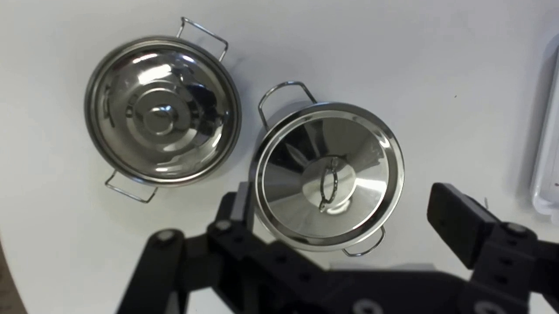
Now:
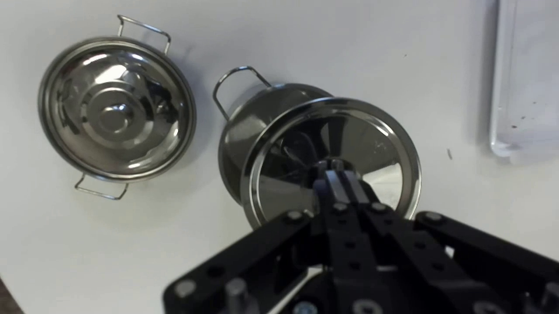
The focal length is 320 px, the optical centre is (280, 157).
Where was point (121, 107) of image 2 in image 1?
[167, 108]
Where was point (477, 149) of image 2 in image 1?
[515, 202]
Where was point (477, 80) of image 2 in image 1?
[526, 131]
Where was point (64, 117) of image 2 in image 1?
[107, 111]
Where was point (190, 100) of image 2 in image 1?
[237, 110]
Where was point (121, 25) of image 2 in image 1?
[182, 27]
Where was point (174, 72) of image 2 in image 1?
[225, 81]
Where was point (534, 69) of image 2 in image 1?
out of view
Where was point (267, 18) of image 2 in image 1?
[323, 39]
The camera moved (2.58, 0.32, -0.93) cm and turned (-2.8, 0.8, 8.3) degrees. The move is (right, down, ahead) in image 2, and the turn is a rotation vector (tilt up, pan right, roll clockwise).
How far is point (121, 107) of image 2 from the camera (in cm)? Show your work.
Same point in image 1: (167, 108)
Lens distortion: small
Corrected for the turn = (167, 108) rotated by (2.8, -0.8, -8.3) degrees = (154, 109)
Disparity in x = 154 - 121 = 33 px
Pixels from centre = 154 - 280 = -126 px
Depth = (focal length * move right - pixels from centre * move ahead) / disparity = (320 * 2.58 - (-126) * (-0.93)) / 33 = (825.6 - 117.18) / 33 = 708.42 / 33 = 21.5 cm
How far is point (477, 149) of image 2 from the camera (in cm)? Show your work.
Same point in image 1: (515, 202)
Lens distortion: small
Corrected for the turn = (515, 202) rotated by (2.8, -0.8, -8.3) degrees = (510, 152)
Disparity in x = 510 - 477 = 33 px
Pixels from centre = 510 - 280 = 230 px
Depth = (focal length * move right - pixels from centre * move ahead) / disparity = (320 * 2.58 - 230 * (-0.93)) / 33 = (825.6 - (-213.9)) / 33 = 1039.5 / 33 = 31.5 cm
